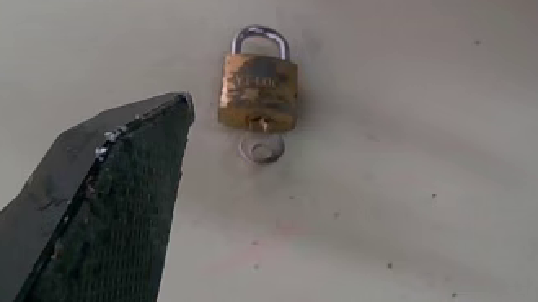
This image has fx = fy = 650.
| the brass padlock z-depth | 7.8 inches |
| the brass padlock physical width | 0.9 inches |
